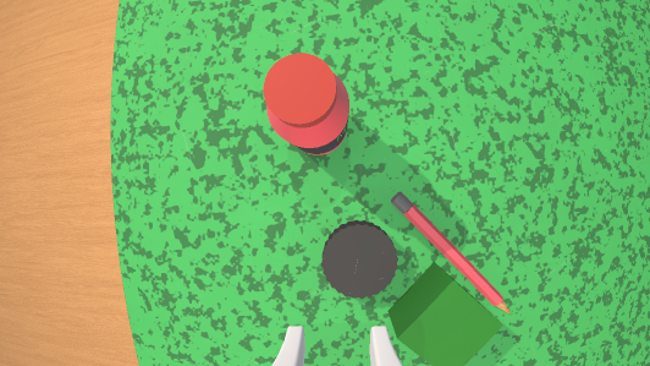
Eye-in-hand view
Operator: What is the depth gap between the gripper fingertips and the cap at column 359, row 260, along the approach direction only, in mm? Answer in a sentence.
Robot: The forward offset of the cap at column 359, row 260 from the gripper's fingertips along the approach axis is 114 mm.
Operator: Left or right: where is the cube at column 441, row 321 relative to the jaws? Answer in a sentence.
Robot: Relative to my fingers, the cube at column 441, row 321 is on my right.
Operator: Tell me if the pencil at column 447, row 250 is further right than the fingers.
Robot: Yes
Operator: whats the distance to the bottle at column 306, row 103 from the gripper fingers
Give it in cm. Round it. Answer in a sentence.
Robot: Measured at the fingertips, my distance to the bottle at column 306, row 103 is 9 cm.
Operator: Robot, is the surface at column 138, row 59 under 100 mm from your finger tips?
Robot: No
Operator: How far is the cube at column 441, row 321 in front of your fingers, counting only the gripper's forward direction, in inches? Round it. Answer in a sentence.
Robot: The gripper's remaining advance to be level with the cube at column 441, row 321 is 3 in.
